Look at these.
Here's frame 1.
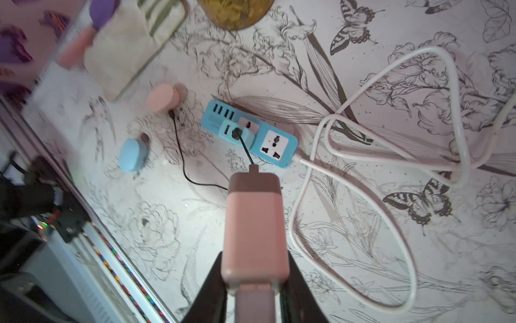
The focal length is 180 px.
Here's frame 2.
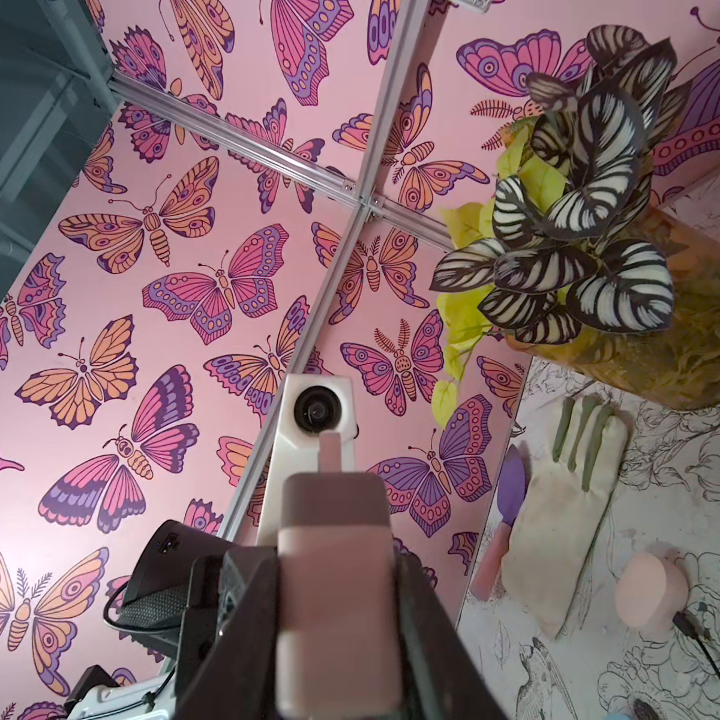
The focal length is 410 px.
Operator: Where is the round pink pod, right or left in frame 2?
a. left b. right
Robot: b
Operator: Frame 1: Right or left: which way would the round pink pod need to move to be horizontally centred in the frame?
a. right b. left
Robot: a
